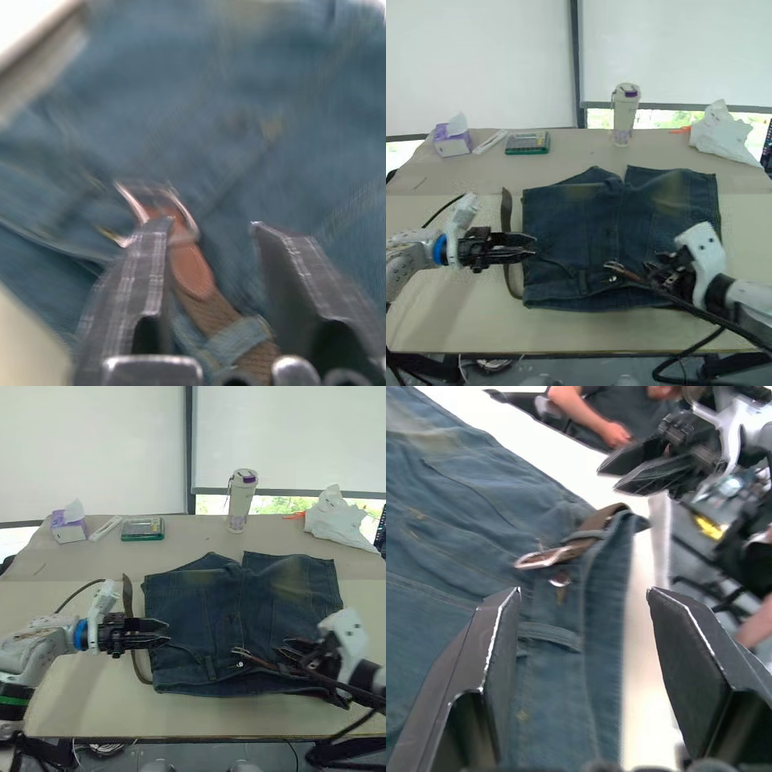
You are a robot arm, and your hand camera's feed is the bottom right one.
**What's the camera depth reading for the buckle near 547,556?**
about 26.7cm

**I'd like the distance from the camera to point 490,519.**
about 31.8cm

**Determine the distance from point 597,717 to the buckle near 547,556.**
about 13.0cm

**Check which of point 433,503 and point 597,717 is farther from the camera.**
point 433,503

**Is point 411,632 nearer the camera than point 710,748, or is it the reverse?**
point 710,748

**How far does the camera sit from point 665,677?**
about 8.9cm

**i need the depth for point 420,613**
about 20.5cm

